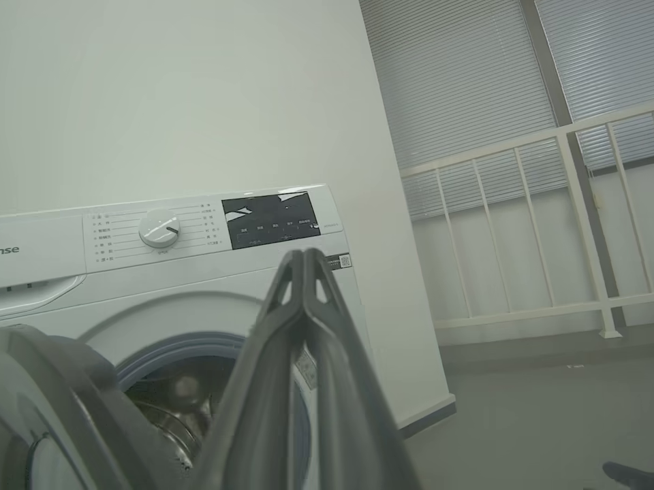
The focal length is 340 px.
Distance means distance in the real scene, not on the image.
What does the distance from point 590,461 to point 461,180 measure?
1.208m

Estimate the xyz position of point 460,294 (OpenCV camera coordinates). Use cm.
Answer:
(69.1, 25.7, 175.7)

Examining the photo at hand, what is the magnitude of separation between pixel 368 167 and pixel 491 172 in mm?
684

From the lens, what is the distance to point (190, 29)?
110.4 centimetres

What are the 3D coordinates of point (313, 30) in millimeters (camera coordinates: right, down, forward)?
(-55, -868, 1306)

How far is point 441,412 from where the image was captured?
1.337m

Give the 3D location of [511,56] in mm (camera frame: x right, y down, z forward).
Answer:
(894, -916, 1574)

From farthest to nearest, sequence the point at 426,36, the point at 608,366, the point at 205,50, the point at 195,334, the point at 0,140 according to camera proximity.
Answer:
the point at 426,36, the point at 608,366, the point at 205,50, the point at 0,140, the point at 195,334

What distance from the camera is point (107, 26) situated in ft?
3.264

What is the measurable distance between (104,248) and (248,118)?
844 millimetres

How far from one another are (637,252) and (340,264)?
152.2cm

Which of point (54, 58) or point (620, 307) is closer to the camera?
point (54, 58)

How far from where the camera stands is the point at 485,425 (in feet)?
3.878

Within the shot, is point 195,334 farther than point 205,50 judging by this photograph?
No

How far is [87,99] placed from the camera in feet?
3.129

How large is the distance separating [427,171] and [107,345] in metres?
1.640

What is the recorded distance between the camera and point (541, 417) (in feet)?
3.780

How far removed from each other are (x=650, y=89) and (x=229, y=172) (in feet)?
5.709

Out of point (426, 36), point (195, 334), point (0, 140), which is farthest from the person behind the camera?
point (426, 36)

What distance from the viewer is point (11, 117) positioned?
872 millimetres

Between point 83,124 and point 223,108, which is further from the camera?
point 223,108

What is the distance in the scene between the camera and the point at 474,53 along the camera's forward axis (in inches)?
64.65

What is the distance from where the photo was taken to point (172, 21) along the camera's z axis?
108.2cm
